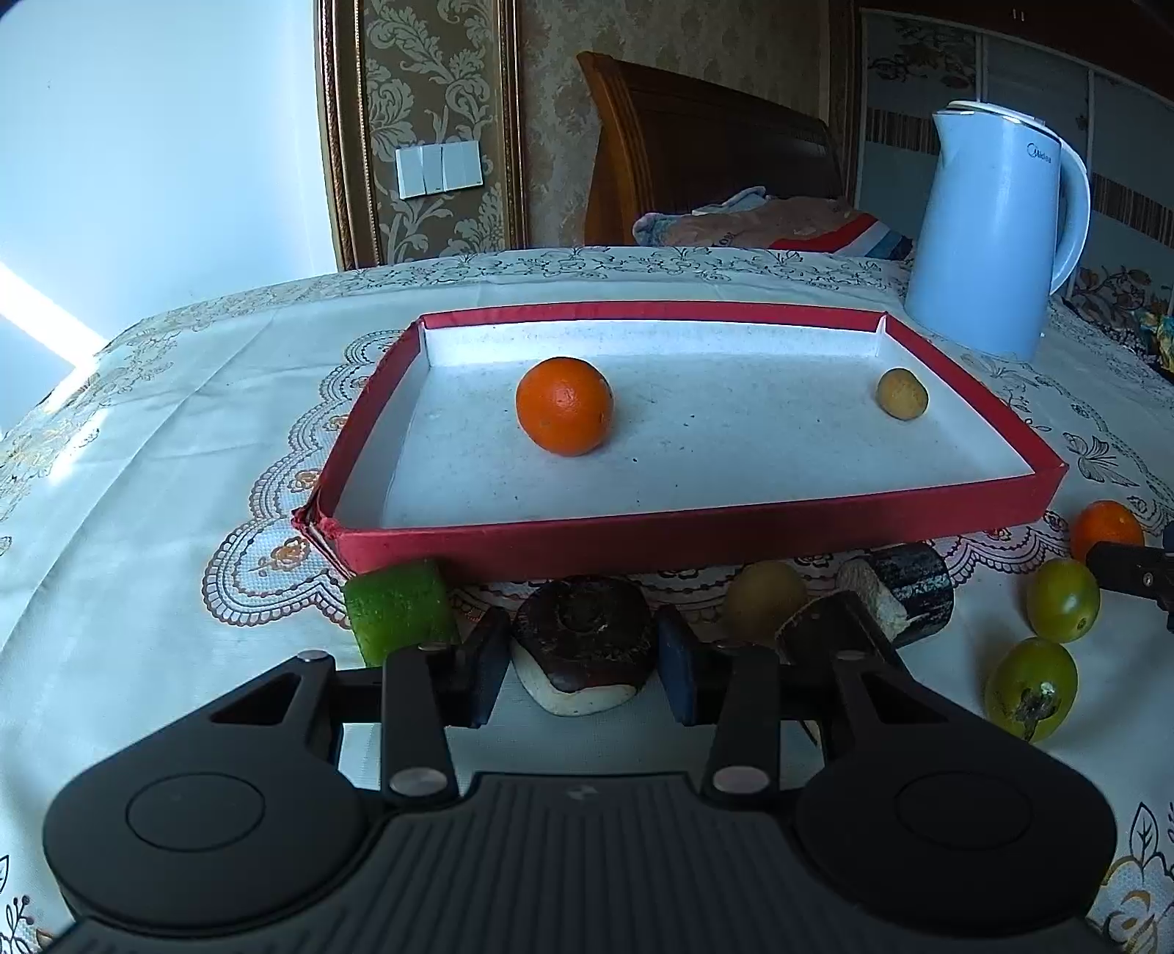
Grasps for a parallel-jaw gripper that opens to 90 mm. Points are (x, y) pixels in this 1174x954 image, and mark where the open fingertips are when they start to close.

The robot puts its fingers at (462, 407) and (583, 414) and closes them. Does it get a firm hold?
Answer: No

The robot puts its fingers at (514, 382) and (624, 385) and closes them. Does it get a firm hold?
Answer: No

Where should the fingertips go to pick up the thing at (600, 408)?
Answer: [[496, 432], [633, 428]]

